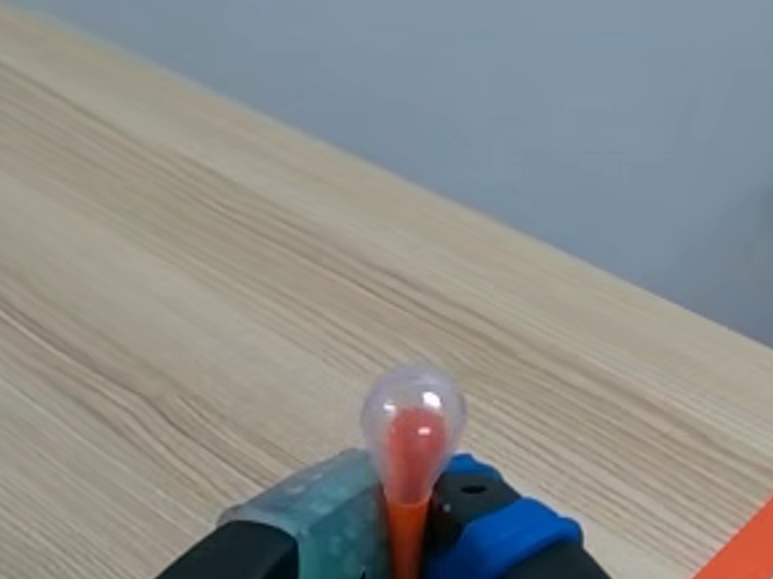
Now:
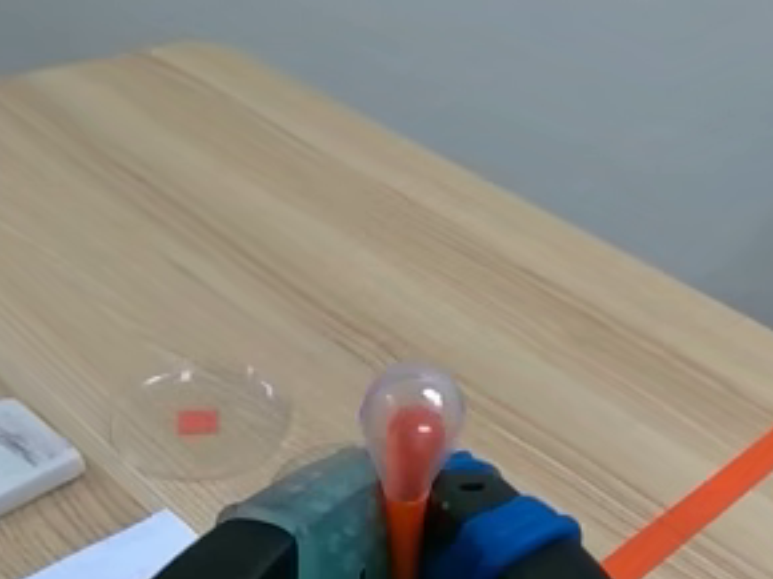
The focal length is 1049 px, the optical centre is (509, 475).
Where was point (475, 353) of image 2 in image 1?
[299, 403]
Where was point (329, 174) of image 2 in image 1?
[114, 152]
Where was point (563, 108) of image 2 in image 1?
[466, 75]
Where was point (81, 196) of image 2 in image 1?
out of view
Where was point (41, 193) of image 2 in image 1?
out of view
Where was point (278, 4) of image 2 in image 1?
out of view
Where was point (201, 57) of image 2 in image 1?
out of view
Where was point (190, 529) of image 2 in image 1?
out of view
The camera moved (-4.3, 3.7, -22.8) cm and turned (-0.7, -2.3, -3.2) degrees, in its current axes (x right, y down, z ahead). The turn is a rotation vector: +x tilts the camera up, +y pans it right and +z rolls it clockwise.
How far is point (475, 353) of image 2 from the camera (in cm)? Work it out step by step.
Match in image 1: (299, 403)
Lens distortion: small
With the camera's turn undone = (299, 403) rotated by (0.7, 2.3, 3.2) degrees = (347, 380)
Parallax in x = 347 - 475 = -128 px
Pixels from centre = 347 - 509 = -162 px
Depth = (focal length · move right - pixels from centre · move ahead) / parallax = (1049 · (-4.3) - (-162) · (-22.8)) / (-128) = (-4510.7 - 3693.6) / (-128) = -8204.3 / (-128) = 64.1 cm
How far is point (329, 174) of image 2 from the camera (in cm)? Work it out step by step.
Match in image 1: (114, 152)
Lens distortion: small
With the camera's turn undone = (114, 152) rotated by (0.7, 2.3, 3.2) degrees = (179, 122)
Parallax in x = 179 - 329 = -150 px
Pixels from centre = 179 - 509 = -330 px
Depth = (focal length · move right - pixels from centre · move ahead) / parallax = (1049 · (-4.3) - (-330) · (-22.8)) / (-150) = (-4510.7 - 7524) / (-150) = -12034.7 / (-150) = 80.2 cm
